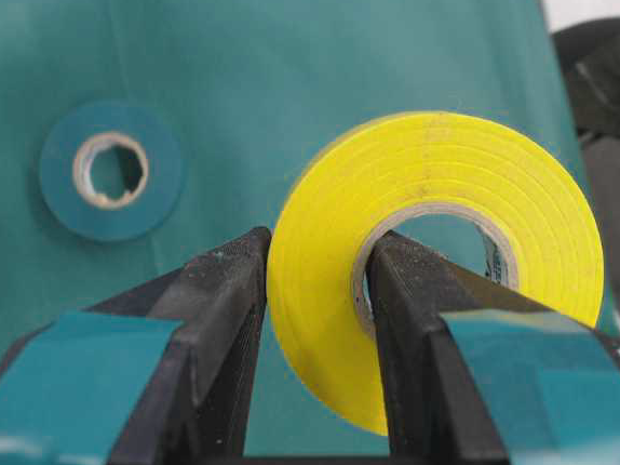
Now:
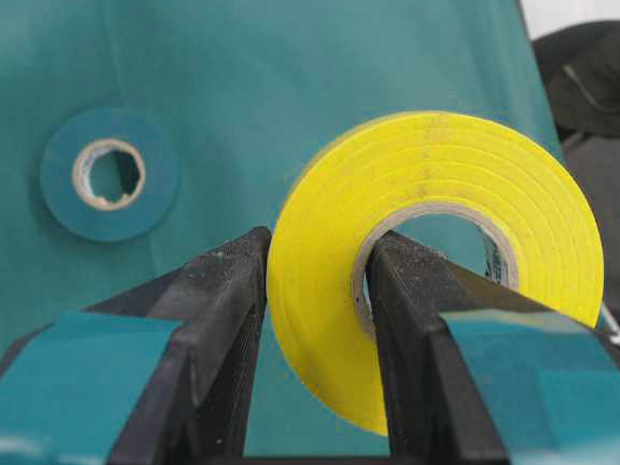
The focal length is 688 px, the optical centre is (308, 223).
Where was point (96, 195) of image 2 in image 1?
[97, 192]
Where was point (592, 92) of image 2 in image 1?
[604, 91]
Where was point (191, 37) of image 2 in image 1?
[198, 28]
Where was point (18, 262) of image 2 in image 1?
[15, 259]
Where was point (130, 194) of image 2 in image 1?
[132, 191]
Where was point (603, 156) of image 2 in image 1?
[614, 156]
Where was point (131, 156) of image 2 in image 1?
[133, 152]
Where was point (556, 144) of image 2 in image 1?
[571, 144]
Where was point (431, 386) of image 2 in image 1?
on the gripper
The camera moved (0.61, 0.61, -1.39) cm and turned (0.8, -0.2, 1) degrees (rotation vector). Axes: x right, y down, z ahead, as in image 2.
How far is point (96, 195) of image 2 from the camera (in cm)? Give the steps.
Match in image 1: (97, 192)
Lens distortion: small
With the camera's turn undone = (97, 192) rotated by (-0.8, 0.2, -1) degrees = (99, 205)
Parallax in y = 205 − 195 = 10 px
Pixels from centre = 205 − 223 = -18 px
Depth = (focal length × move down − pixels from centre × move ahead) ÷ parallax = (688 × 0.61 − (-18) × (-1.39)) ÷ 10 = (419.68 − 25.02) ÷ 10 = 394.66 ÷ 10 = 39.5 cm
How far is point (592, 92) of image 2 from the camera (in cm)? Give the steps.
Match in image 1: (604, 91)
Lens distortion: small
With the camera's turn undone = (604, 91) rotated by (-0.8, 0.2, -1) degrees = (604, 96)
Parallax in x = 604 − 592 = 12 px
Pixels from centre = 604 − 308 = 296 px
Depth = (focal length × move right − pixels from centre × move ahead) ÷ parallax = (688 × 0.61 − 296 × (-1.39)) ÷ 12 = (419.68 − (-411.44)) ÷ 12 = 831.12 ÷ 12 = 69.3 cm
